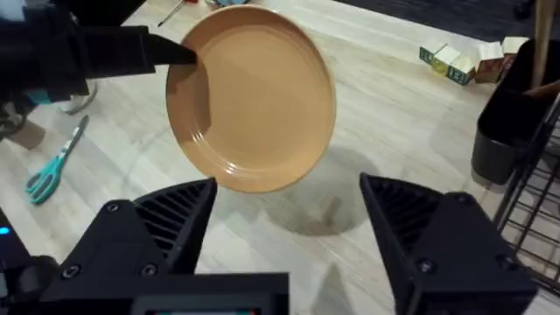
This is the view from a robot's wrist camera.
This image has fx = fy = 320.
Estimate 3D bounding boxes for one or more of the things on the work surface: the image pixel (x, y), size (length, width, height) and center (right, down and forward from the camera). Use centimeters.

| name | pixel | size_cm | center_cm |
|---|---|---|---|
| small toy block | [461, 71] | [3.3, 3.3, 3.1] | [29.1, -13.6, 50.3] |
| small toy block | [442, 60] | [3.5, 3.0, 3.0] | [27.2, -15.6, 52.0] |
| small toy block | [428, 50] | [3.3, 2.7, 3.0] | [25.6, -17.8, 53.7] |

